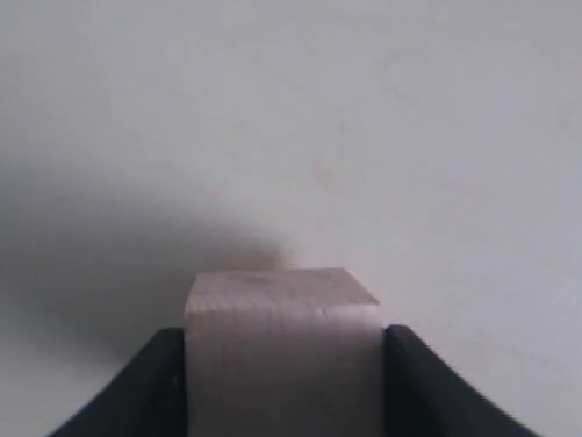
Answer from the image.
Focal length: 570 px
Question: Which sits closer to the camera, the point at <349, 423> or the point at <550, 122>, in this frame? Reply in plain English.
Answer: In the depth comparison of the point at <349, 423> and the point at <550, 122>, the closer one is the point at <349, 423>.

Question: how about the point at <302, 84>, is it farther than 23 centimetres from the camera
(yes/no)
Answer: no

Question: Compute the depth of the point at <498, 296> in camera coordinates. Reply in plain English.
Answer: In this image, the depth of the point at <498, 296> is roughly 16.9 centimetres.

Question: distance from camera to the point at <286, 58>? Reply in plain English.
Answer: From where the picture was taken, the point at <286, 58> is about 15.6 centimetres away.

Question: How far is the point at <538, 186> from me, looking through this camera? Reply in plain English.
Answer: The point at <538, 186> has a depth from the camera of 16.5 centimetres.

Question: Given 30 centimetres, is the point at <23, 266> nearer the camera than that? (yes/no)
Answer: yes

